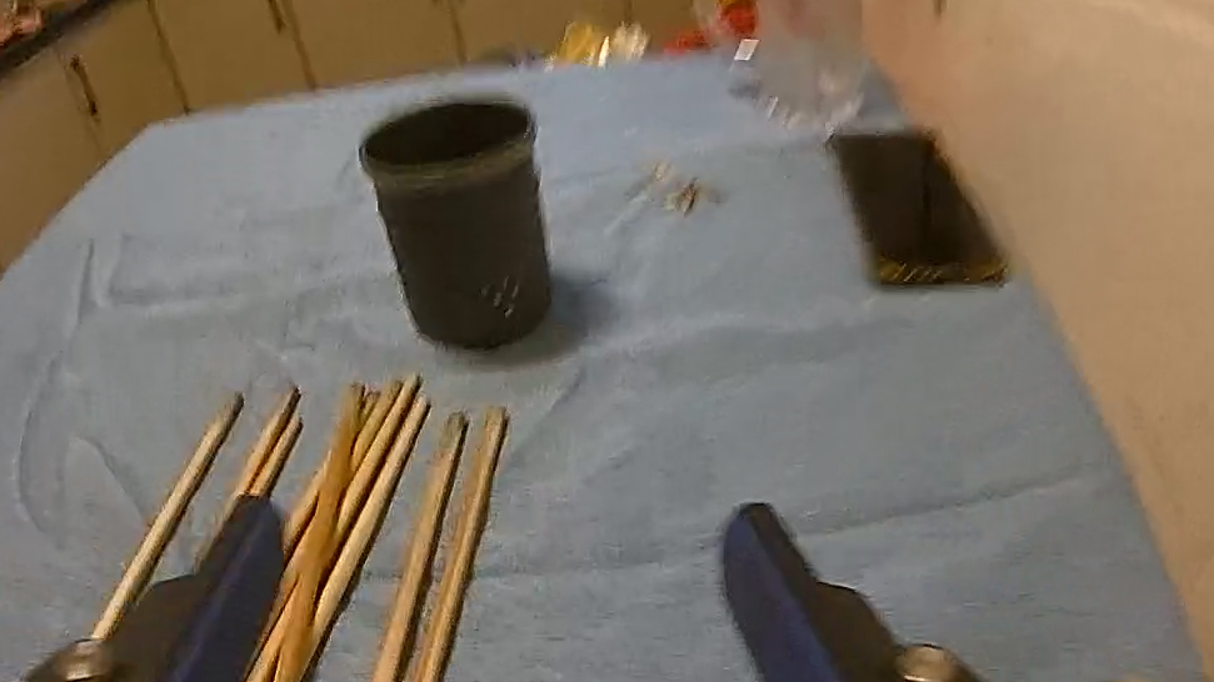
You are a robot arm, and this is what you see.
1. If the dark phone were packed so it is in the same image column as the dark cup, would that mean pushing it left? Format: JSON
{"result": "yes"}
2. If you edit the photo so the dark cup and the dark phone trade places, would the dark phone then be on the right or left of the dark cup? Format: JSON
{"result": "left"}
